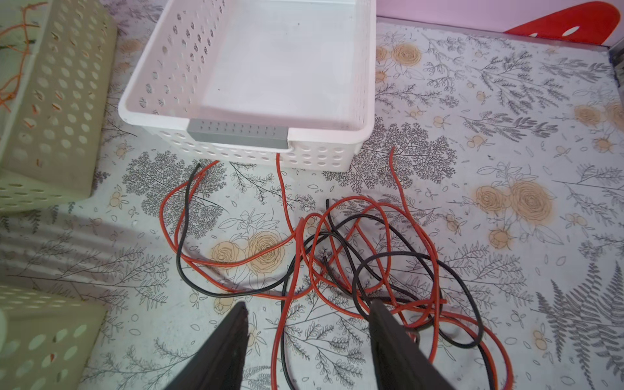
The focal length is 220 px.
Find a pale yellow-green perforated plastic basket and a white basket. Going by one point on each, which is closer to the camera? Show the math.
Pale yellow-green perforated plastic basket: at (48, 325), depth ~ 15.5 cm
White basket: at (263, 62), depth ~ 29.9 cm
Comparison: 15.5 < 29.9
Closer to the camera: pale yellow-green perforated plastic basket
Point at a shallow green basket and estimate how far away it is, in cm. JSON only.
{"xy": [53, 127], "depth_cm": 20.9}
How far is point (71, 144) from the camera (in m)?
0.225
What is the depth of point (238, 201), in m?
0.238
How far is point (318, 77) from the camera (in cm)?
28.7
